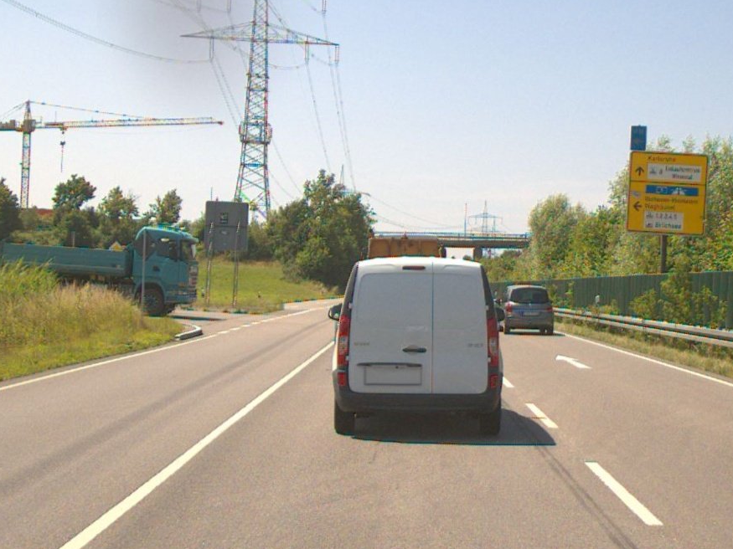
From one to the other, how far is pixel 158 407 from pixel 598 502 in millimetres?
8603

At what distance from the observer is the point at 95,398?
59.8 ft

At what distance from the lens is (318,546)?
315 inches

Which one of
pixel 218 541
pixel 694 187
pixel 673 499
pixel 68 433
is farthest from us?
pixel 694 187

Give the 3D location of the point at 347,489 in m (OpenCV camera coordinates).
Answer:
(-0.15, 1.56, 10.37)

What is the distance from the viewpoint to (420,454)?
1231cm

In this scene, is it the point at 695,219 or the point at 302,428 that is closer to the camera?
the point at 302,428

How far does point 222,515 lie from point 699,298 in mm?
23625

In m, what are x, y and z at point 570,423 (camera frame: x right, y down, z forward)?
(2.32, 1.62, 15.28)

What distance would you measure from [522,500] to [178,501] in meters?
2.46

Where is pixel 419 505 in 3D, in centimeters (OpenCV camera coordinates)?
(37, 155, 950)

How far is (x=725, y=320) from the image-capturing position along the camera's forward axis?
2871cm

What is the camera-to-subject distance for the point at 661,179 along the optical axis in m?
43.0

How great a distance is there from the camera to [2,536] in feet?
27.5

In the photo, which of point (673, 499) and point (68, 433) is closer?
point (673, 499)

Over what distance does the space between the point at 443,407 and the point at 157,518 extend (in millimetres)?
4913

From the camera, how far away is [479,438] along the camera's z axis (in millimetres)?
13667

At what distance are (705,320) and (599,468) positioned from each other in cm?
1982

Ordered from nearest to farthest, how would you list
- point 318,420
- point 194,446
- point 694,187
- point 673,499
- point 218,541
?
point 218,541
point 673,499
point 194,446
point 318,420
point 694,187

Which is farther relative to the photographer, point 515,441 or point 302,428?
point 302,428

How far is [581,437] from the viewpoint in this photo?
13.9 m

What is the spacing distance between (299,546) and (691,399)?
12060mm

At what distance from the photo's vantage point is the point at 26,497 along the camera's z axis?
986 cm
